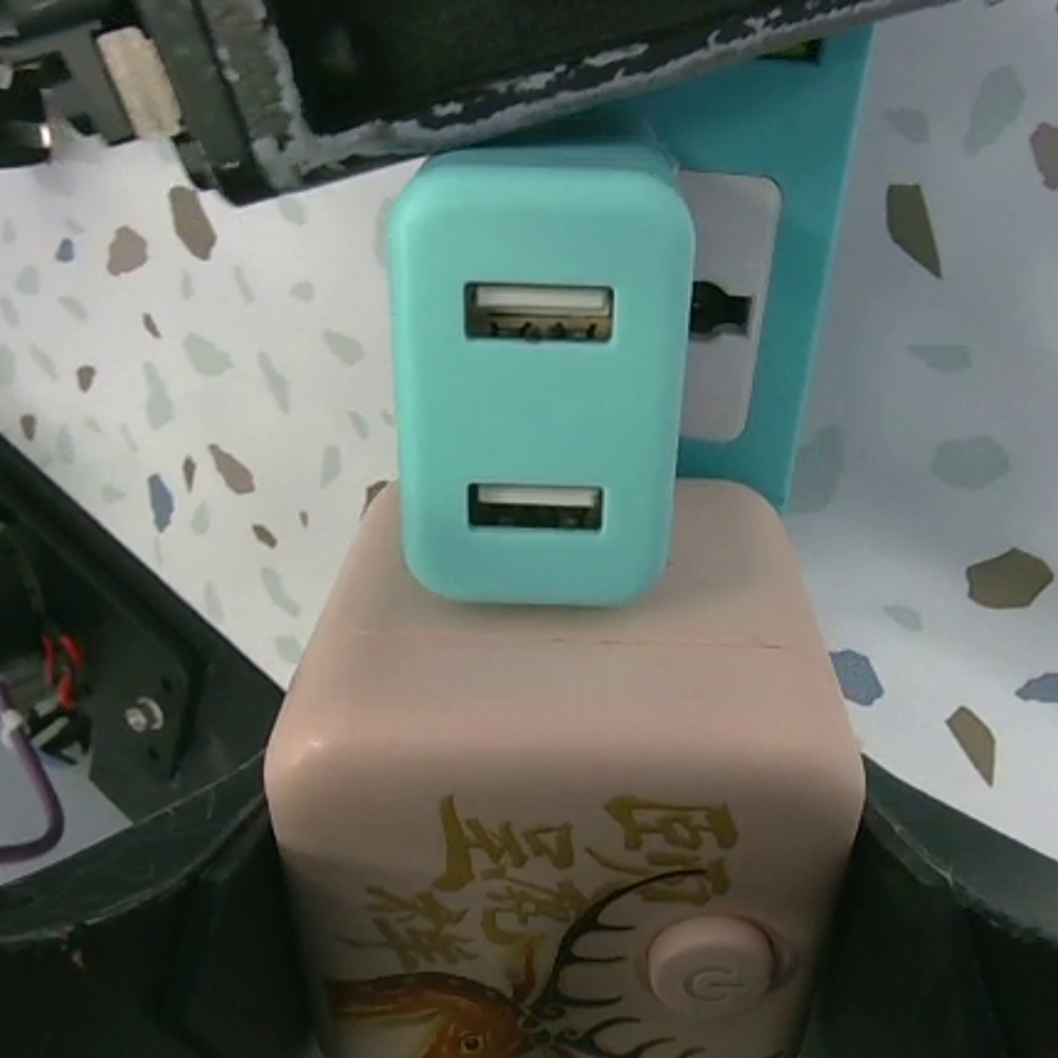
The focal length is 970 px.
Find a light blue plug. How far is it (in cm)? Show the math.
Position in the image: (541, 257)
Edge pixels: (395, 368), (684, 368)
Size in the image = 684 - 395 = 289 px
Real size ≈ 2.5 cm
Distance from the camera = focal length * real size / size in the image = 970 * 2.5 / 289 = 8.4 cm
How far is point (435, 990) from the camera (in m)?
0.10
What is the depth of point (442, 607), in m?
0.10
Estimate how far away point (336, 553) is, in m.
0.29
